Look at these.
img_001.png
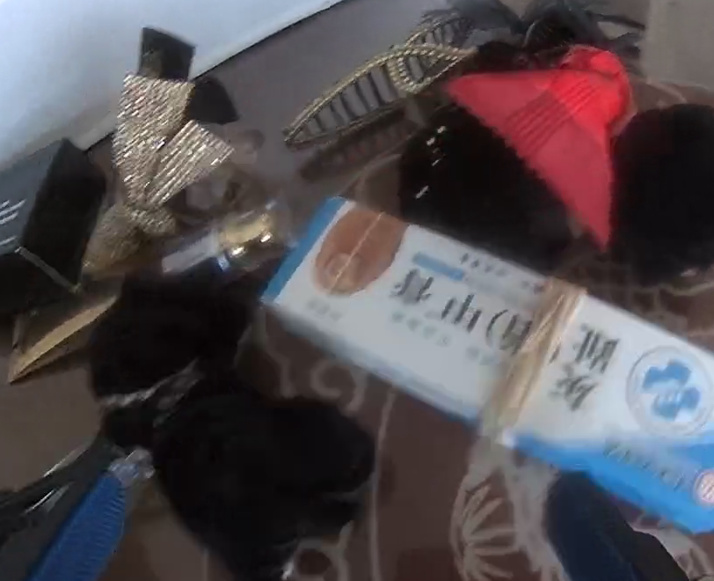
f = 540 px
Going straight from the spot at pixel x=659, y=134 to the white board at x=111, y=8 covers 21.9 cm.
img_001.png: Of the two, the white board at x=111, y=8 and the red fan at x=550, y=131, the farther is the white board.
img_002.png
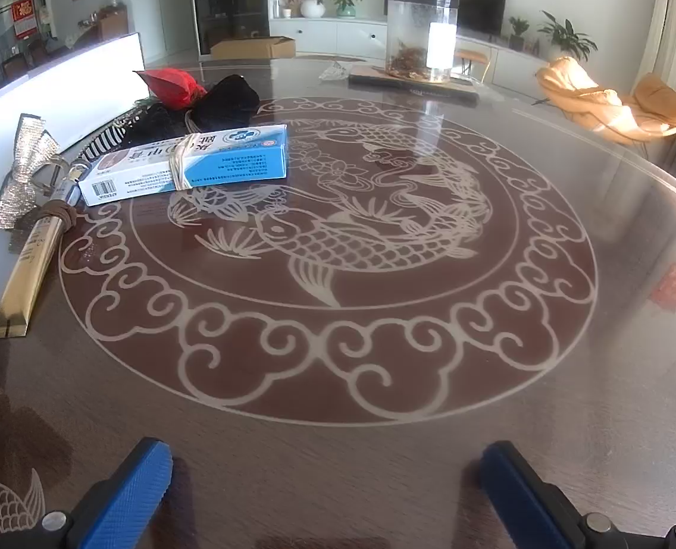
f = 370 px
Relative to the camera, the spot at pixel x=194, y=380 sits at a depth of 12.3 cm.
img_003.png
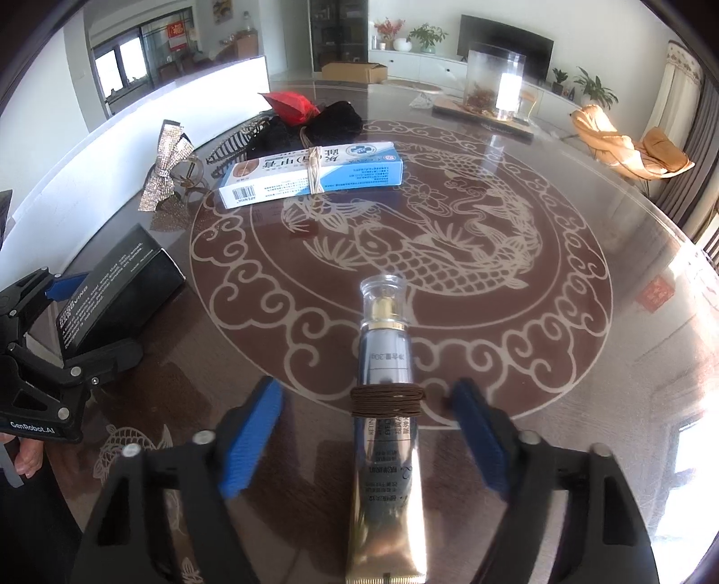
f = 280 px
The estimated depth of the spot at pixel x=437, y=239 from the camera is 17.2 cm.
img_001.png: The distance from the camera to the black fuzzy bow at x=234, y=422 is 13.0 cm.
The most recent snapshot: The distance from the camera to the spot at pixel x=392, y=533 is 7.5 cm.
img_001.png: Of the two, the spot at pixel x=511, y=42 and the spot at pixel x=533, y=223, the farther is the spot at pixel x=511, y=42.
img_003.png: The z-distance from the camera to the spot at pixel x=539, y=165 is 24.8 cm.
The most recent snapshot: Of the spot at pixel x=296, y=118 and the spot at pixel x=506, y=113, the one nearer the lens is the spot at pixel x=296, y=118.
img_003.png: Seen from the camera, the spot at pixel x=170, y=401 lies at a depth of 11.4 cm.
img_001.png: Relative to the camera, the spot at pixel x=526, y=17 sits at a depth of 18.5 cm.
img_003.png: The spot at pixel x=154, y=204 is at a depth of 19.6 cm.
